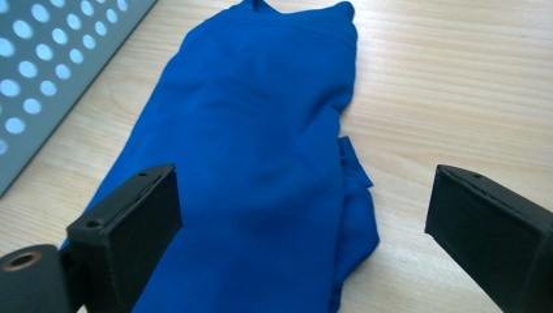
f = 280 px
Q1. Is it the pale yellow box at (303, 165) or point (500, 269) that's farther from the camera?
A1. I can't tell, because I don't see any pale yellow box.

Q2. camera to point (303, 52) distance pls
(in centimeters)
A2. 17.6 cm.

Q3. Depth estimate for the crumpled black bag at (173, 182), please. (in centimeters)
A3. I can't find the crumpled black bag in this picture.

Q4. Report the depth value at point (286, 42). (in centimeters)
A4. 18.0 cm.

Q5. Could you estimate how far the cloth at (261, 162) is from the camera (centimeters)?
A5. 13.2 cm.

